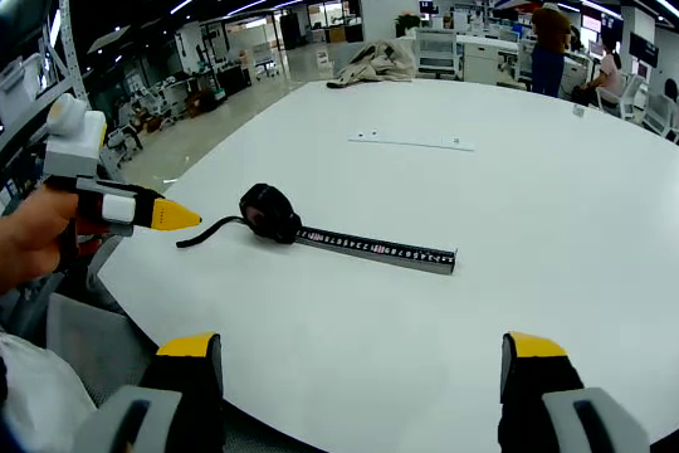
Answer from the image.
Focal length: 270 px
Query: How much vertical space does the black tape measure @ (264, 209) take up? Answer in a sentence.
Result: As it sits, the black tape measure @ (264, 209) is 82 millimeters tall.
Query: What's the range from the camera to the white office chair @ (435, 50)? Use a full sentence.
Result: The distance between the camera and the white office chair @ (435, 50) comes out to 2659 millimeters.
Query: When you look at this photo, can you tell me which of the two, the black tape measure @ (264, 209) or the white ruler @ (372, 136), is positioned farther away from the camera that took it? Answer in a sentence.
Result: Of the black tape measure @ (264, 209) and the white ruler @ (372, 136), the more distant from the viewpoint is the white ruler.
